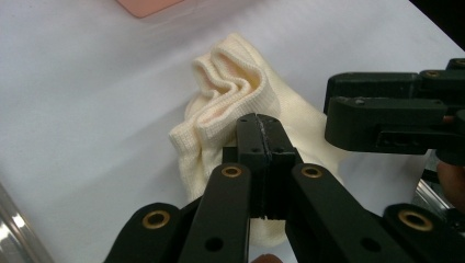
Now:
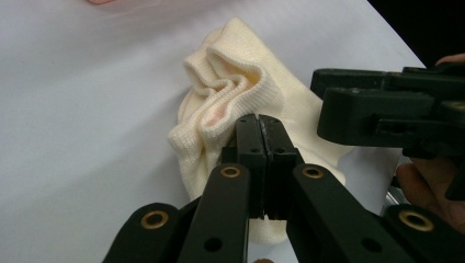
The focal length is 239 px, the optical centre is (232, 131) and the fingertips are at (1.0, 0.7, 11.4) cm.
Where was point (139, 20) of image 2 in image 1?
[173, 29]
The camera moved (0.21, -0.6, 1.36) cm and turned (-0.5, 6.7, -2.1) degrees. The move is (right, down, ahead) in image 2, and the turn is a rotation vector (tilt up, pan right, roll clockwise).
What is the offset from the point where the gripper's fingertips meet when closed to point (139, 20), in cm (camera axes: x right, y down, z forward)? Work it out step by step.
In image 1: (173, 29)
Lens distortion: small
Without the rotation = (173, 29) rotated by (0.5, -6.7, 2.1) degrees = (146, 20)
Parallax in x = 146 - 139 = 7 px, too small to triangulate
Estimated depth: about 13.0 cm
Right of the camera = (x - centre x) * depth / focal length = (139 - 232) * 13.0 / 239 = -5.1 cm
Down from the camera = (y - centre y) * depth / focal length = (20 - 131) * 13.0 / 239 = -6.0 cm
From the fingertips = (right, down, depth) - fingertips = (-5.1, -6.0, 13.0) - (1.0, 0.7, 11.4) = (-6.1, -6.7, 1.6) cm
Would closing now pinch that exact spot? no
